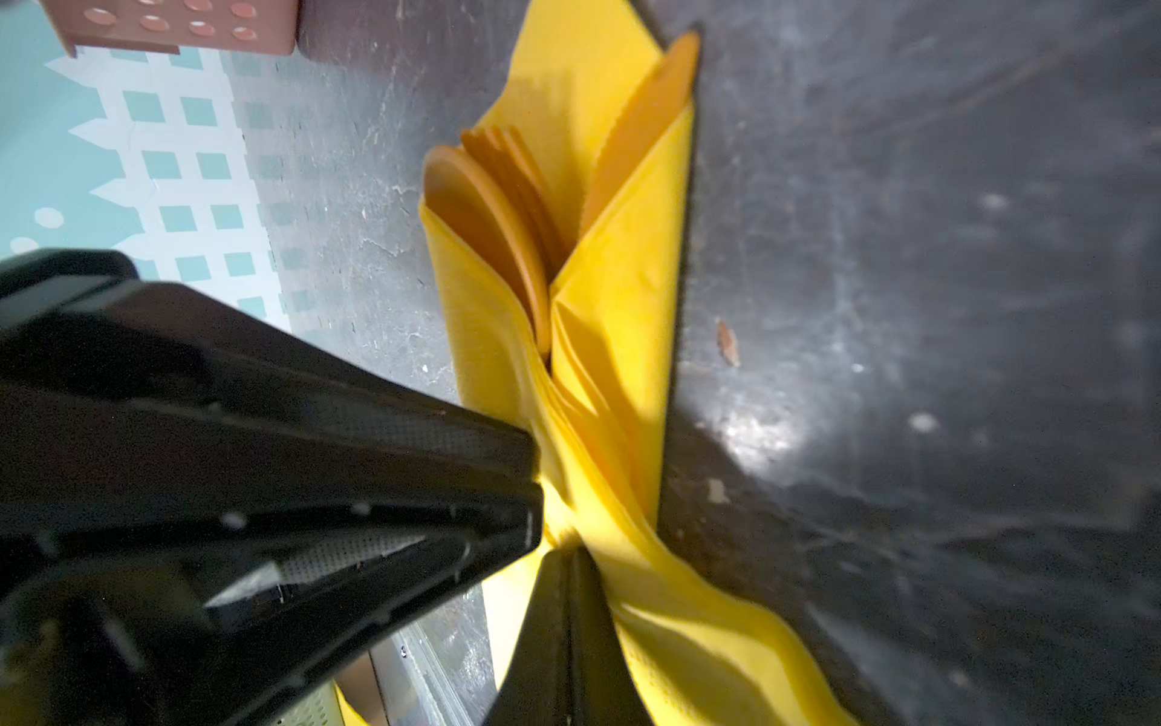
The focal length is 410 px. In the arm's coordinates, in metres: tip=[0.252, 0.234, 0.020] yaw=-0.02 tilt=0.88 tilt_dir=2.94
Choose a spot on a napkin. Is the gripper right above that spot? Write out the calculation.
Napkin: at (627, 316)
Where the gripper would land: (600, 553)
Gap right in the picture ≈ 0.012 m
Gap up in the picture ≈ 0.060 m
Picture right, in the arm's axes = (cos(yaw), sin(yaw)) = (cos(-0.02), sin(-0.02)) = (1.000, -0.020)
Picture up, in the arm's axes = (-sin(yaw), cos(yaw)) = (0.020, 1.000)
Move = gap right × picture right + gap up × picture up = 0.012 × (1.000, -0.020) + 0.060 × (0.020, 1.000) = (0.013, 0.060) m
Goal = tip + move = (0.252, 0.234) + (0.013, 0.060) = (0.265, 0.294) m
Distance to move = √(0.013² + 0.060²) = 0.061 m
Lined up (within 0.02 m)? 0.061 ≥ 0.02, so no
